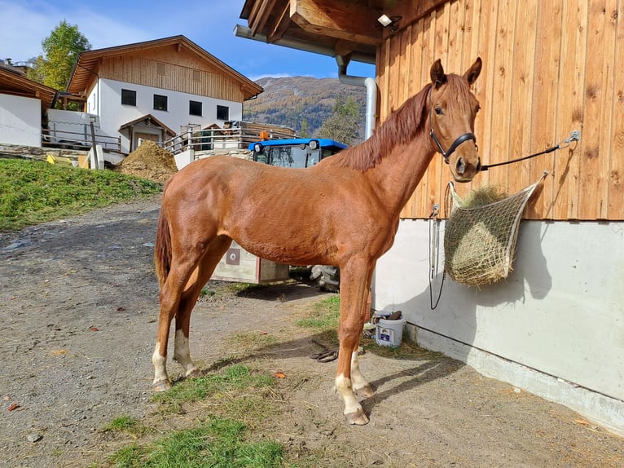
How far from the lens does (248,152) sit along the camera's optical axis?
1903 cm

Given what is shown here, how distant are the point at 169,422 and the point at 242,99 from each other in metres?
32.2

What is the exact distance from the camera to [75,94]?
30109 mm

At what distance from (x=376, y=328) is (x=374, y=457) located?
2.14 metres

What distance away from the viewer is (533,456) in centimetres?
237

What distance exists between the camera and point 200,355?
398 centimetres

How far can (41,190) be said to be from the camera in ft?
42.3

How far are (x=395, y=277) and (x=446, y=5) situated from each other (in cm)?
319

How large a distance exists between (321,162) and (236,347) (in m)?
2.27

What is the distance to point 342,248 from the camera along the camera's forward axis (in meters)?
2.97

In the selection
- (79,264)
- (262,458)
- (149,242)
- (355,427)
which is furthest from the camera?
(149,242)

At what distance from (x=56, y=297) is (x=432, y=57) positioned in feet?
20.8

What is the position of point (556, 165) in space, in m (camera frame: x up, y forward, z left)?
(0.56, 3.07, -1.98)

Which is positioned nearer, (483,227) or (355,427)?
(355,427)

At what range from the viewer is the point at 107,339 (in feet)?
14.1

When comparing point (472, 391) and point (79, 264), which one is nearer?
point (472, 391)

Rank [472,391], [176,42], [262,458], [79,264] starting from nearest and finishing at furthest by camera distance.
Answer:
1. [262,458]
2. [472,391]
3. [79,264]
4. [176,42]

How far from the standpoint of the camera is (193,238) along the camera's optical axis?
3.21 m

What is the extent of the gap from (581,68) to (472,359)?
2.70 meters

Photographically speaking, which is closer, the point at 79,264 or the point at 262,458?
the point at 262,458

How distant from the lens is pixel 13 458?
7.19 ft

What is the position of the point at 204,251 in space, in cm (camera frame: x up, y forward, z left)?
(-15, 328, 93)

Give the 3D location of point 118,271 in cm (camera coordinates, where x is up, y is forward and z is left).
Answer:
(-72, 735, 376)
